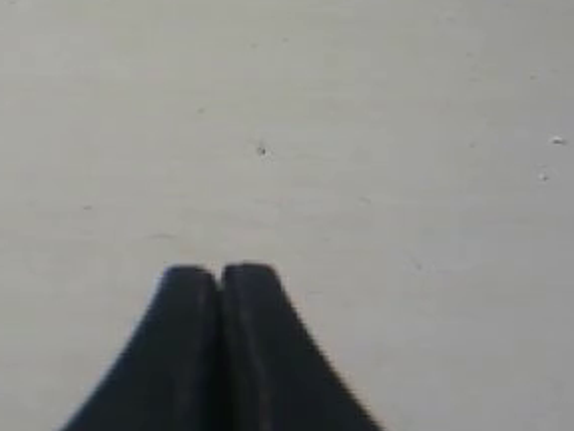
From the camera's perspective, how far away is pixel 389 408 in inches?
12.85

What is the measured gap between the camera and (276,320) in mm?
104

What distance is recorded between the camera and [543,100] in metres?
0.459

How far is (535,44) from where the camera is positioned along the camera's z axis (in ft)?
1.618

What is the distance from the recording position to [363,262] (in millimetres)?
372

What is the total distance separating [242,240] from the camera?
0.376 m

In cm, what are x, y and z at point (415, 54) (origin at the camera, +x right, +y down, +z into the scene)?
(6.3, -7.8, 47.9)

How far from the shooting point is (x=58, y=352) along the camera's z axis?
1.086ft

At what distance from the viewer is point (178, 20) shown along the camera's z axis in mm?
487

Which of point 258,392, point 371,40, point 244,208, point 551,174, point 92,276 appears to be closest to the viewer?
point 258,392

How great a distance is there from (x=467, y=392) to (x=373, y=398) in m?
0.031

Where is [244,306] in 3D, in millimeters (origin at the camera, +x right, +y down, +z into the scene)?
(-5, 9, 106)

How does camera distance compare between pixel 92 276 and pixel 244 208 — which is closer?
pixel 92 276

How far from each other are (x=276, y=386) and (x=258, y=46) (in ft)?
1.301

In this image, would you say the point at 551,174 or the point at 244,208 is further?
the point at 551,174

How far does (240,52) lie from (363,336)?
177 millimetres

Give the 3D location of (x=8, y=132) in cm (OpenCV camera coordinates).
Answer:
(-11.8, -3.5, 41.2)

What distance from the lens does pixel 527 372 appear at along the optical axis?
343mm

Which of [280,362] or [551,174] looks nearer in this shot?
[280,362]

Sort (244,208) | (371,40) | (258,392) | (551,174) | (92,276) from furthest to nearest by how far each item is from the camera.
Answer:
(371,40) > (551,174) > (244,208) > (92,276) > (258,392)

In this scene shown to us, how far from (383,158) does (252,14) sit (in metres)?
0.125

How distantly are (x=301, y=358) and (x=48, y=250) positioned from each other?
282mm

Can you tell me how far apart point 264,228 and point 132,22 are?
0.519ft
